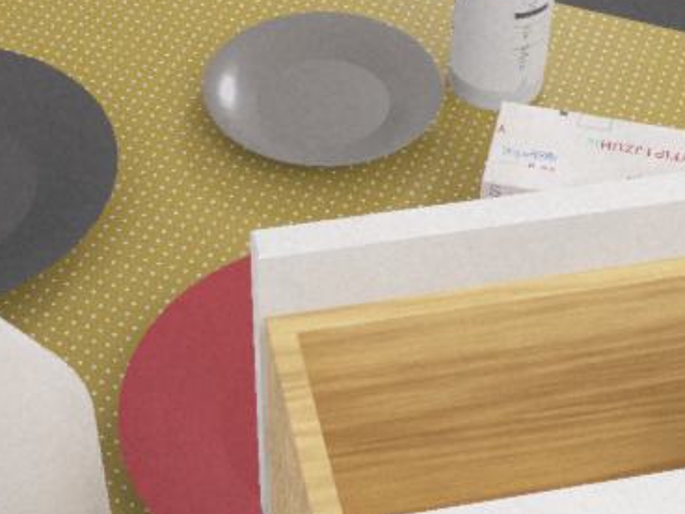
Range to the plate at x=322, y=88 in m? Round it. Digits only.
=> 1.00
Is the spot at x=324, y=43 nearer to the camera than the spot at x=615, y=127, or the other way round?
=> spot at x=615, y=127
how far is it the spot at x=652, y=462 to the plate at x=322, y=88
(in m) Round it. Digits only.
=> 0.49
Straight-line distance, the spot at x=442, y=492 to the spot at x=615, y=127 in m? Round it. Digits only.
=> 0.37
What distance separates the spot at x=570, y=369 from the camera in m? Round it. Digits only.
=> 0.51
